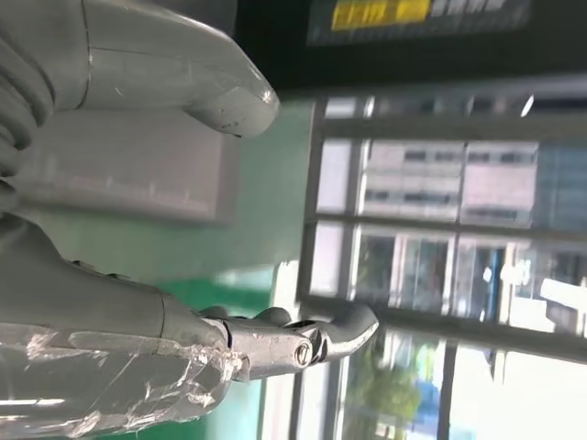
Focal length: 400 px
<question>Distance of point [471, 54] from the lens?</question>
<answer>Approx. 383 mm.</answer>
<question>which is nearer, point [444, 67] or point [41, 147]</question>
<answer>Point [41, 147].</answer>
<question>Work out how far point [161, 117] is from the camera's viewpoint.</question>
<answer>Approx. 369 mm.</answer>
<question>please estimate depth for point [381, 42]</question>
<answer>Approx. 412 mm.</answer>
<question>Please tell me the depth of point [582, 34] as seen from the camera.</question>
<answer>Approx. 351 mm.</answer>
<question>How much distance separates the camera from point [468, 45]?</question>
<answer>Approx. 384 mm.</answer>
